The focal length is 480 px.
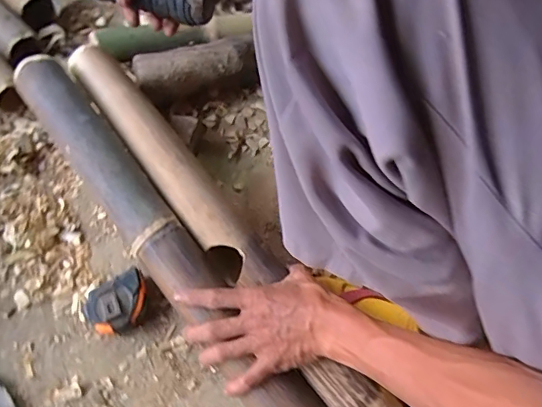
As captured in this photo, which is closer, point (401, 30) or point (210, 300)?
point (401, 30)

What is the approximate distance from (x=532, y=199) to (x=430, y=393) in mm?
183

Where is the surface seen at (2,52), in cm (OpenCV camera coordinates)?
(-35.0, -19.6, 60.6)

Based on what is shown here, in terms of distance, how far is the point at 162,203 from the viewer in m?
0.51

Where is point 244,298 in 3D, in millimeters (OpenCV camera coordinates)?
(-25, 89, 452)

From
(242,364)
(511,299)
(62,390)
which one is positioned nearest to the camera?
(511,299)

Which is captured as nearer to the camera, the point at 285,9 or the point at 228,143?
the point at 285,9

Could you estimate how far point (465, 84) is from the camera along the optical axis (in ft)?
0.56

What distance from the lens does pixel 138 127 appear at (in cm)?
53.0

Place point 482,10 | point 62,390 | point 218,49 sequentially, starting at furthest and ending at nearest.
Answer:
point 218,49 → point 62,390 → point 482,10

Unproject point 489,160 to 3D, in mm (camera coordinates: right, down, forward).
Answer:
(83, -16, 183)

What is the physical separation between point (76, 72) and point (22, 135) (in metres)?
0.12

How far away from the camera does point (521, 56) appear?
0.562ft

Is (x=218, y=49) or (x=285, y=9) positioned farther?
(x=218, y=49)

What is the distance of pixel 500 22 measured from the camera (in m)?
0.17

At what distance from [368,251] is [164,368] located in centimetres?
36.5

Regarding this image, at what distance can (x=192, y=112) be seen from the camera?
63.6 cm

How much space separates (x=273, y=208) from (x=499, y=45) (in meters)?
0.44

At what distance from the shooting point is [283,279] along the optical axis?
48.5 centimetres

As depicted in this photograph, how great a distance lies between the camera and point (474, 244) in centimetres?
21.1

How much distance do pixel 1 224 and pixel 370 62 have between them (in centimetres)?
54.1

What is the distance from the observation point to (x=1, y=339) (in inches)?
20.48

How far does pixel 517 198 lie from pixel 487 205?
0.036 feet
